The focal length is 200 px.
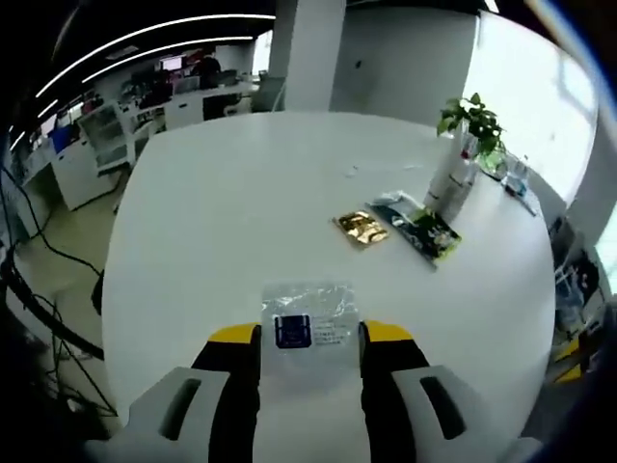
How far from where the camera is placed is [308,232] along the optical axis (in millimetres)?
263

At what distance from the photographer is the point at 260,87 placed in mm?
1583

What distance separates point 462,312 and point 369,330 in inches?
7.77

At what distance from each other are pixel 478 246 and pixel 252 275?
38.6cm

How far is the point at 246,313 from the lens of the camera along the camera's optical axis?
0.574 feet

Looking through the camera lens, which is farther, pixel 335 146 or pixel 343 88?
pixel 343 88

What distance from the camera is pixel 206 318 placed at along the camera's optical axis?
164 mm

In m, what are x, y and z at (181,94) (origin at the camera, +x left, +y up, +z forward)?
(1.731, 1.826, 1.839)

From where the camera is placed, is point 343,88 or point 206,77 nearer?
point 206,77

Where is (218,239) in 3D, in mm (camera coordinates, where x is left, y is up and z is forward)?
(116, -10, 235)

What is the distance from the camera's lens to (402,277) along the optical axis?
0.744 feet

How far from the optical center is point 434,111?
74.28 inches

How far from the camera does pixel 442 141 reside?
36.67 inches

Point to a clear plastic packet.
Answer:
(308, 323)

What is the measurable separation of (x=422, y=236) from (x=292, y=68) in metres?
2.64

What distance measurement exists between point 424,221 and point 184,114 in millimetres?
2071

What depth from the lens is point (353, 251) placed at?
24.9 cm

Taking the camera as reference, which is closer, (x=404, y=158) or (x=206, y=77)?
(x=404, y=158)
